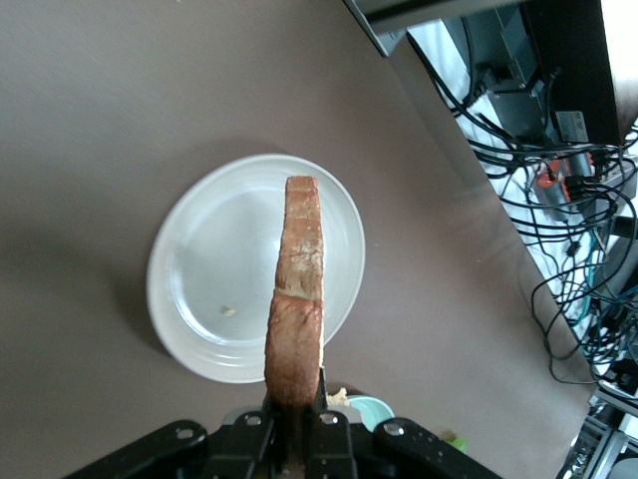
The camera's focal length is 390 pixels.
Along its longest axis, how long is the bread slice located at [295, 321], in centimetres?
8.8 centimetres
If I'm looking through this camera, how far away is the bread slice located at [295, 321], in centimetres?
12.2 centimetres
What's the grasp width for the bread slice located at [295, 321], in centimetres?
1.6 centimetres
